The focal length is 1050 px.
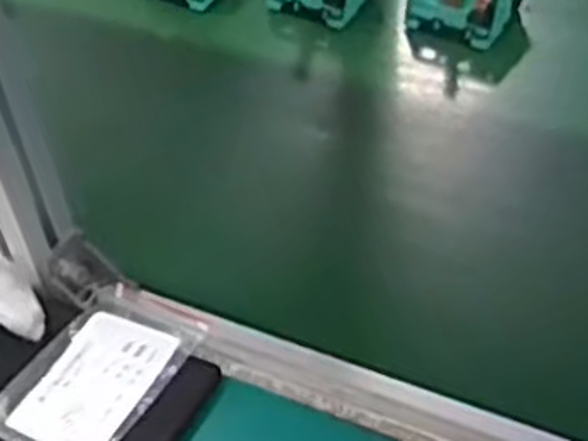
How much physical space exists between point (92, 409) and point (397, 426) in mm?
164

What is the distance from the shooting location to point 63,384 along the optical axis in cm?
57.3

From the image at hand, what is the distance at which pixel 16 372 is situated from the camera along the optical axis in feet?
1.925

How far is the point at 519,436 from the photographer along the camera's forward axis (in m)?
0.538

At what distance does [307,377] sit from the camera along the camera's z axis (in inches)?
22.63

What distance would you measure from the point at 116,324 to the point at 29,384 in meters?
0.059

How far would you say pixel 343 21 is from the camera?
0.808 m

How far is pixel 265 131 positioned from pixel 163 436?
10.31 inches

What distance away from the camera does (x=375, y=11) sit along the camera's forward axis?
859mm

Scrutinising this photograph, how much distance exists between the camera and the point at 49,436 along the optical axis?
0.548 meters

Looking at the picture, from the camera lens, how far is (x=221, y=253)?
681 millimetres

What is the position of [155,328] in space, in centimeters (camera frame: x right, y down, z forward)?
(-7.9, 6.2, 59.3)

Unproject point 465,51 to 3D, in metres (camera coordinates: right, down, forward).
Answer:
(0.125, -0.122, 0.794)

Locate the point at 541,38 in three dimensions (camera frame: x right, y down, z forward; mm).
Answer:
(178, -130, 781)

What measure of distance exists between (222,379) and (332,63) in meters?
0.282

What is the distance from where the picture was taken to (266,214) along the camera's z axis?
2.256 feet
